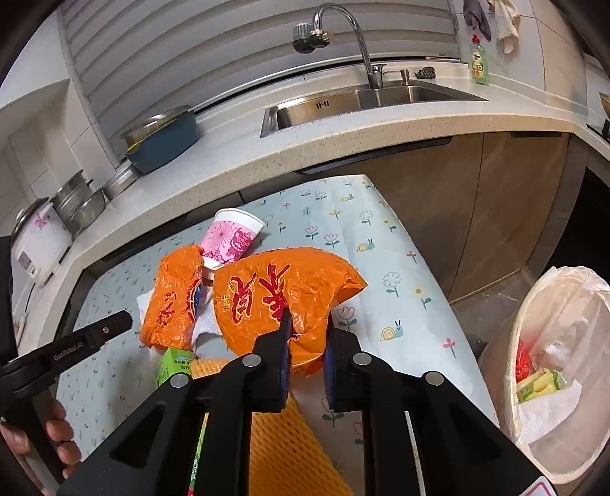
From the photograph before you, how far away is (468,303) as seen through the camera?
0.83m

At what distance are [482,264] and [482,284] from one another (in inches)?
6.47

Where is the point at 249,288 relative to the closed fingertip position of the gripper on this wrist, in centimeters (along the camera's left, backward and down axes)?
(3.7, -1.7, -1.6)

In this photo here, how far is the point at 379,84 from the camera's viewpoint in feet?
2.05

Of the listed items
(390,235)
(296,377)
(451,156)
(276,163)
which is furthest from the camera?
(451,156)

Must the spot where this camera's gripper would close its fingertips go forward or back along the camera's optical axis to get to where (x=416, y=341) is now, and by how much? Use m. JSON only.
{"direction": "forward", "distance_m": 0.030}

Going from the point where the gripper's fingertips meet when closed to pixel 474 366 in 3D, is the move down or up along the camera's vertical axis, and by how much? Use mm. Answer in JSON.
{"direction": "down", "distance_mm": 46}

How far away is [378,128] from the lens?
1.048 feet

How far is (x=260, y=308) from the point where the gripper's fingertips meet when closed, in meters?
0.03

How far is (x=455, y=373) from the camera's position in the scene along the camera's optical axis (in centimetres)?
13.1

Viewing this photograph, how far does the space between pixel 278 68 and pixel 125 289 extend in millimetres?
866

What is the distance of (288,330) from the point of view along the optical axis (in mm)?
100

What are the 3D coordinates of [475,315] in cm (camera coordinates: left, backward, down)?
(-70.9, -78.3, 24.6)

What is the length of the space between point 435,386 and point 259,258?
123 millimetres

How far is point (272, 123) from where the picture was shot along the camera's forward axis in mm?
527

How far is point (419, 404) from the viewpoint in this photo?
6.2 centimetres

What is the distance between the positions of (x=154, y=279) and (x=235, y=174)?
0.21m

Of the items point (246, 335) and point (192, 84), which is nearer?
point (246, 335)

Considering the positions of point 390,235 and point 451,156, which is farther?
point 451,156

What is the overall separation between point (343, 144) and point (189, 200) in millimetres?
271

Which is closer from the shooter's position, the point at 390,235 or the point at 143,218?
the point at 390,235

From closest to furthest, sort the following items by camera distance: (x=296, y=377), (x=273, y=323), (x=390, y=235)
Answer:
(x=273, y=323) < (x=296, y=377) < (x=390, y=235)

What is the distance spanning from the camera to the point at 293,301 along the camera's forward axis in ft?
0.38

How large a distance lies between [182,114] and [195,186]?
426 mm

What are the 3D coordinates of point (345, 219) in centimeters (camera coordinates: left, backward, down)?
(-4.7, -28.0, -4.4)

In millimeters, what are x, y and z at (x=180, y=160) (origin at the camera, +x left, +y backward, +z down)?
(344, -544, -263)

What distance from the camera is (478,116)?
29.9 centimetres
